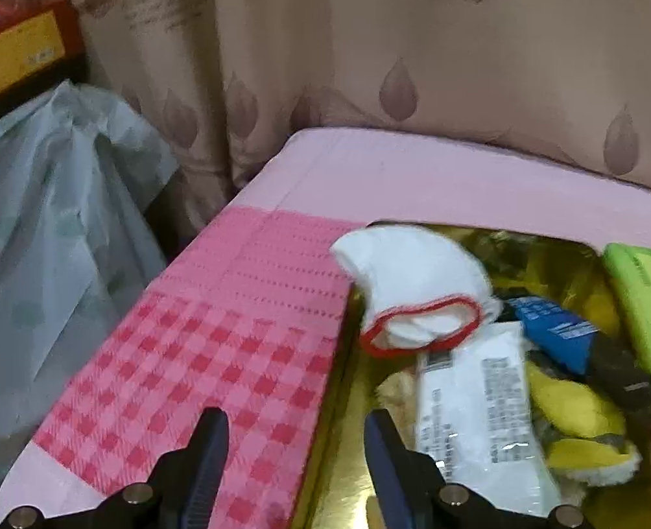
Let me know whether the surface at x=225, y=446 is farther from the camera than 20 cm.
Options: Yes | No
No
Is the red cuff at x=388, y=330 nearer to the point the photo was taken from than the surface at x=111, y=319?
Options: Yes | No
Yes
Figure out the depth difference between the surface at x=360, y=85 and the closer blue packet at x=555, y=327
Options: 28.7 cm | 54.5 cm
28.7 cm
Could you check if the white packet at x=487, y=415 is closer to the camera than 20 cm?
Options: Yes | No
Yes
What distance separates the yellow plush toy at x=578, y=415 from the camera?
Options: 14.3 cm | 39.3 cm | 23.7 cm
14.3 cm
